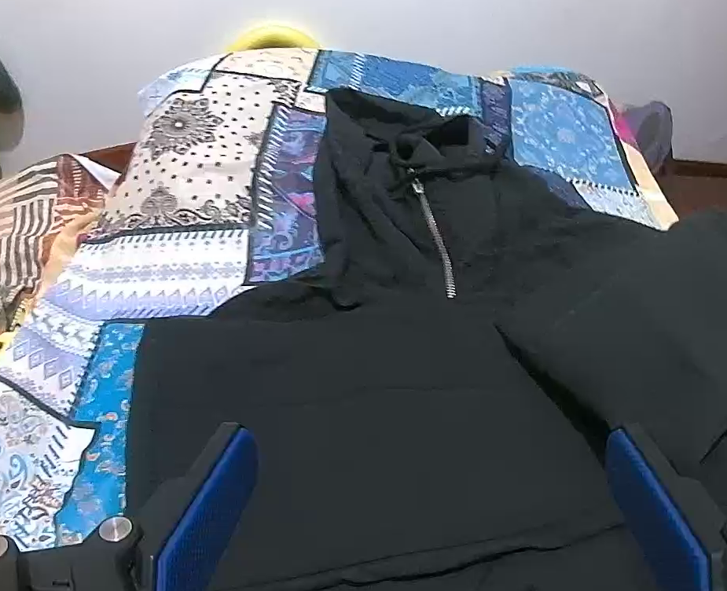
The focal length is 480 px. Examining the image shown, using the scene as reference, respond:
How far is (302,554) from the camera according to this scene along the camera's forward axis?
9.29 inches

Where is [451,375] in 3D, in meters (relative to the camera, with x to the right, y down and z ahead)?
(0.056, 0.051, 0.305)

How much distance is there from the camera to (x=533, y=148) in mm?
626

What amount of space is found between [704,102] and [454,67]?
3.520 ft

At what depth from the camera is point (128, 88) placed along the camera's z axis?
124.9 cm

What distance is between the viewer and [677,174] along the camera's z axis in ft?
5.44

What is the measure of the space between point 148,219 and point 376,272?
273mm

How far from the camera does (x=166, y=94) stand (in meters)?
0.56

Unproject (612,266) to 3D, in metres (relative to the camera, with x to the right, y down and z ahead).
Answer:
(0.183, -0.022, 0.323)

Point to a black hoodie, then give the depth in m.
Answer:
(398, 390), 0.305 m

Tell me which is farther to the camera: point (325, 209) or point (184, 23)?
point (184, 23)

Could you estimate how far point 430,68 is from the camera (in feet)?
2.21

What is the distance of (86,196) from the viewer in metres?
0.79

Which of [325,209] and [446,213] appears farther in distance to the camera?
[325,209]

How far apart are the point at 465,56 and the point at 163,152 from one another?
1.14 meters

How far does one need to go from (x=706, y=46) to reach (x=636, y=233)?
167.1 cm

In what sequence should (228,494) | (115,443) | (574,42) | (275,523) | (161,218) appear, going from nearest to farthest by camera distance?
(228,494) < (275,523) < (115,443) < (161,218) < (574,42)

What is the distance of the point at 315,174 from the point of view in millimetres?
487
